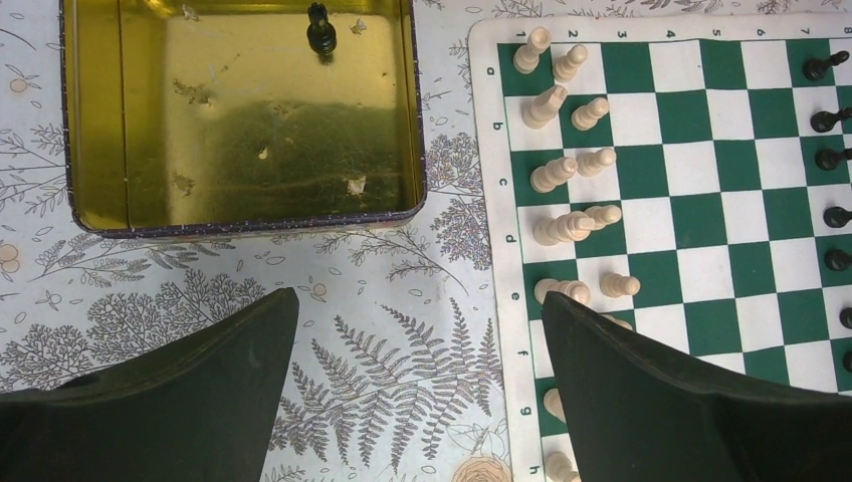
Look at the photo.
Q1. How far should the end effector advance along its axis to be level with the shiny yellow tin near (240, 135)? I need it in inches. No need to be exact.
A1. 5

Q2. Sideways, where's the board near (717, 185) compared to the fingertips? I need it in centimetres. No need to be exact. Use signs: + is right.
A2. 21

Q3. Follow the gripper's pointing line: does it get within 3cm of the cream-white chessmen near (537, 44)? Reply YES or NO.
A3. NO

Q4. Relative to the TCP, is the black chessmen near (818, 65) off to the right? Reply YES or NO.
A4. YES

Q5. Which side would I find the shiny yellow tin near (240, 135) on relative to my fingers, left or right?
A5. left

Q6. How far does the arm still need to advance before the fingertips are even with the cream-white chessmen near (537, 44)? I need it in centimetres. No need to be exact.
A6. 18

